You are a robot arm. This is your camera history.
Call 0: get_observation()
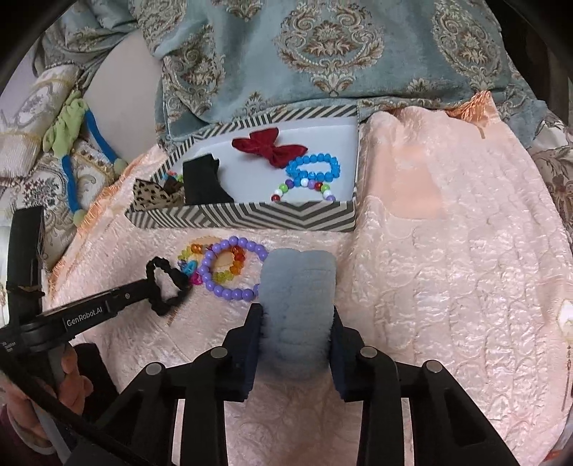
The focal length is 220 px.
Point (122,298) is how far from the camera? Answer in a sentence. I'd say 148 mm.
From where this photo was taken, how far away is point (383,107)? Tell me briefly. Looks like 275 mm.
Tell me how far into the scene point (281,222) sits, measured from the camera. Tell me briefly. Maybe 197 mm.
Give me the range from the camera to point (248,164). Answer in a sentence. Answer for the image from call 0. Point (248,164) sits about 296 mm away.
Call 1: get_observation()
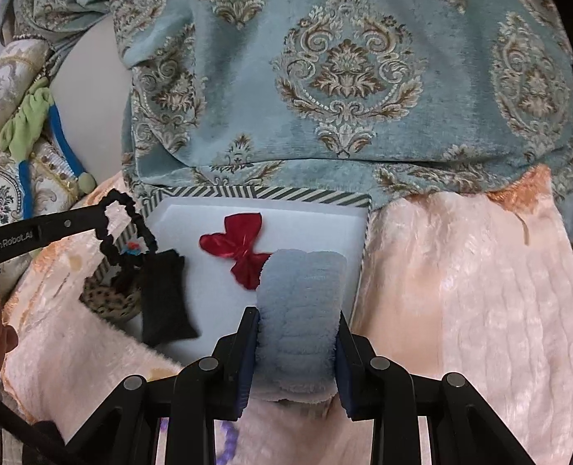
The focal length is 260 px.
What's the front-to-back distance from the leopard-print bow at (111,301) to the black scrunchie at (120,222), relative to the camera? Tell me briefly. Looks like 182 mm.
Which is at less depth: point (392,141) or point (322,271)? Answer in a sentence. Point (322,271) sits closer.
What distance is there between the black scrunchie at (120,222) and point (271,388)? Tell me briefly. Just about 458 mm.
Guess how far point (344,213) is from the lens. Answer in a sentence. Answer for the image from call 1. It's roughly 298 mm from the lens.
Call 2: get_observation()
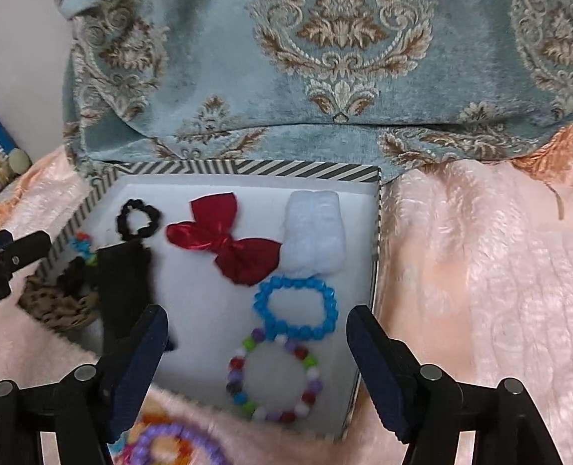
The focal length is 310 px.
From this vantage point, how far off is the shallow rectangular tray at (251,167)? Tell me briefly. Estimated at 311 mm.
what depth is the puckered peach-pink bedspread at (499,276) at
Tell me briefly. About 216 mm from the camera.
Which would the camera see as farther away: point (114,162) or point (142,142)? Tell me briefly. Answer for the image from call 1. Looks like point (114,162).
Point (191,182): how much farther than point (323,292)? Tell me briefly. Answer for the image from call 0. Estimated 135 mm.
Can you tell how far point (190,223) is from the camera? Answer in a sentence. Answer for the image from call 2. I'd say 270 mm.
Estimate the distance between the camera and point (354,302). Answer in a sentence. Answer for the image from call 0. Point (354,302) sits about 129 mm away.
